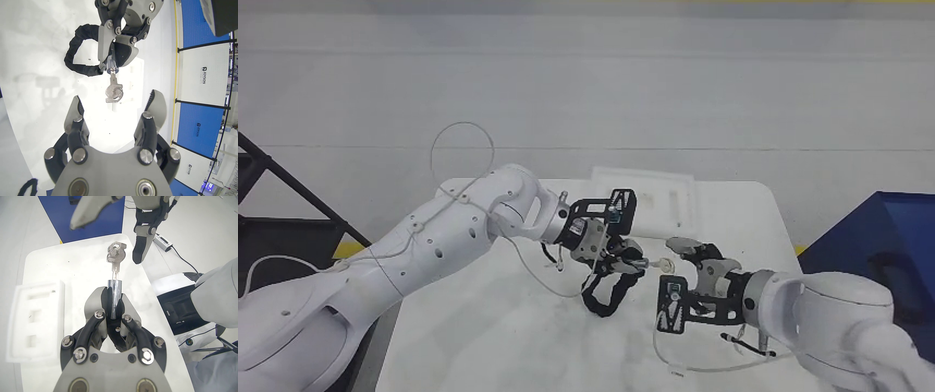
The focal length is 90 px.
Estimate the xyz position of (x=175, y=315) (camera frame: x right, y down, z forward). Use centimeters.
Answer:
(49.2, 16.0, 69.7)

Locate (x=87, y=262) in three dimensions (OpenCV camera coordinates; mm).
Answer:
(-138, -169, 453)

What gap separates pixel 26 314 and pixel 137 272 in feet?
1.64

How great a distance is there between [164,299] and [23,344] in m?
0.88

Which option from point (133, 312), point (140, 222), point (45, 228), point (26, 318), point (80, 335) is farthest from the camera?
point (45, 228)

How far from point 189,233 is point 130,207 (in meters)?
1.23

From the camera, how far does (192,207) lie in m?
1.82

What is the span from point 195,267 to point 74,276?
1.60m

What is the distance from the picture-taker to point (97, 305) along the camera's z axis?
0.314 feet

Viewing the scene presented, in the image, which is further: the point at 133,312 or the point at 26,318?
the point at 26,318

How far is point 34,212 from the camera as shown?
159.2 centimetres

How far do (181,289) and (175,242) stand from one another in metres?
1.14

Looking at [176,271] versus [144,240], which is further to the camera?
[176,271]

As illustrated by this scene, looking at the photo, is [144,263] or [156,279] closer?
[156,279]

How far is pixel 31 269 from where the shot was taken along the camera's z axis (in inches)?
17.11

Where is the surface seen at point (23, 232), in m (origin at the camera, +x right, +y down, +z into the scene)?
(-1.576, -1.103, 1.382)

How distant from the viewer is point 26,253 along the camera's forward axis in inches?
48.21

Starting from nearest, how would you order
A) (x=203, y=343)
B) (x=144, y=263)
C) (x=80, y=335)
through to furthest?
(x=80, y=335)
(x=203, y=343)
(x=144, y=263)

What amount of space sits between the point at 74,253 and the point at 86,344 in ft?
1.71

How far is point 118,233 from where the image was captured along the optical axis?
592 mm

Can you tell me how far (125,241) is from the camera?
1.667ft

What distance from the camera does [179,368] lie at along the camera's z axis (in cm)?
29.4

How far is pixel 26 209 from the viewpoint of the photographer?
164.9 cm
